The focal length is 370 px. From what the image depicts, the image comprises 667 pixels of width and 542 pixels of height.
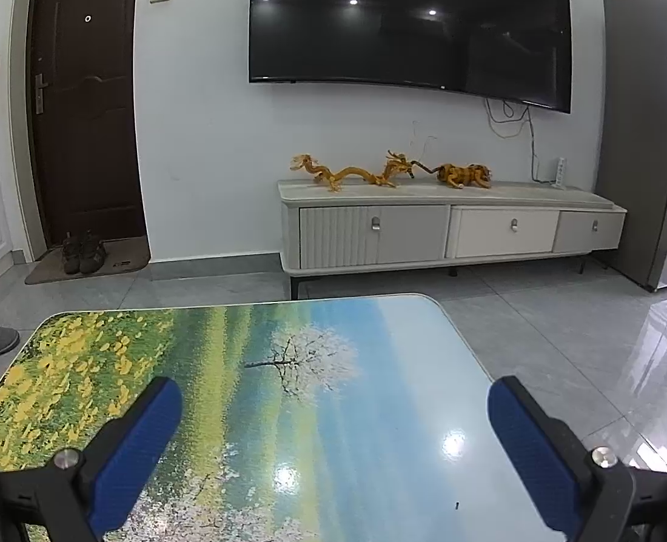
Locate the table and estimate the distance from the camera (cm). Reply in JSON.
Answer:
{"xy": [281, 408], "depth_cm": 33.3}

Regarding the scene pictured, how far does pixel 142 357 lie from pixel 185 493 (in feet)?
0.654

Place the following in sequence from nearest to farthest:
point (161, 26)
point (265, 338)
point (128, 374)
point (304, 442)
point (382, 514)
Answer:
point (382, 514) → point (304, 442) → point (128, 374) → point (265, 338) → point (161, 26)

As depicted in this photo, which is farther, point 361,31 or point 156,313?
point 361,31

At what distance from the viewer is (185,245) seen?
1.561 m

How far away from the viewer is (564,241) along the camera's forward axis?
157.1cm

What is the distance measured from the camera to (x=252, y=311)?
1.594 ft

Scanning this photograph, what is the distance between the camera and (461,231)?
1.446 meters

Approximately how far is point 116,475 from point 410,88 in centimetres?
163.5

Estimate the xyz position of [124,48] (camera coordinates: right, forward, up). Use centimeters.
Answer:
(-119.2, 159.6, 126.8)

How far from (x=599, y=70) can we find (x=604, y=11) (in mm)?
419

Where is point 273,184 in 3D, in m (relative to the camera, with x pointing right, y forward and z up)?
(-0.249, 1.512, 0.362)

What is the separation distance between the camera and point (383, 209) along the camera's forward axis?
1328 millimetres

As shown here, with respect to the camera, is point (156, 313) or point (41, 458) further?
point (156, 313)

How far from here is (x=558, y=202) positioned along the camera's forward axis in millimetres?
1497

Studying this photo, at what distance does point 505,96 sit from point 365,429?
1665 mm

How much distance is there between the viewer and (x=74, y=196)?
1.875m

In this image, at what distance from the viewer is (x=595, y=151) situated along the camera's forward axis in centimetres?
174.2
